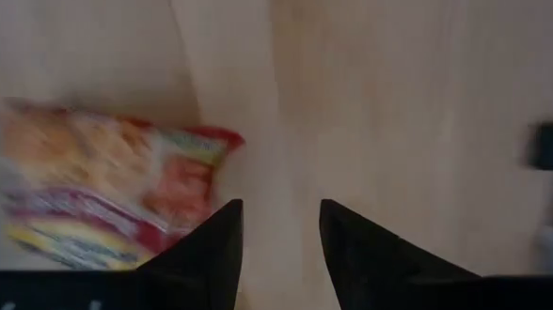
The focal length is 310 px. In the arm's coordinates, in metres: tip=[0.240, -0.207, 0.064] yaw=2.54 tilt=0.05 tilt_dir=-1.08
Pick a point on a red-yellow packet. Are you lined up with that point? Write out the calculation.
Red-yellow packet: pixel (107, 188)
Spot straight below the gripper: (282, 156)
Error right in the picture: about -0.082 m
Error up in the picture: about -0.003 m
Picture right, in the arm's axes = (cos(yaw), sin(yaw)) = (cos(2.54), sin(2.54)) = (-0.824, 0.566)
Picture up, in the arm's axes = (-sin(yaw), cos(yaw)) = (-0.566, -0.824)
Move = error right * picture right + error up * picture up = -0.082 * (-0.824, 0.566) + (-0.003) * (-0.566, -0.824) = (0.069, -0.044) m
Goal = tip + move = (0.240, -0.207) + (0.069, -0.044) = (0.309, -0.251) m
Length of the move = sqrt(0.069^2 + (-0.044)^2) = 0.082 m
Lined up (within 0.02 m)? 0.082 >= 0.02, so no
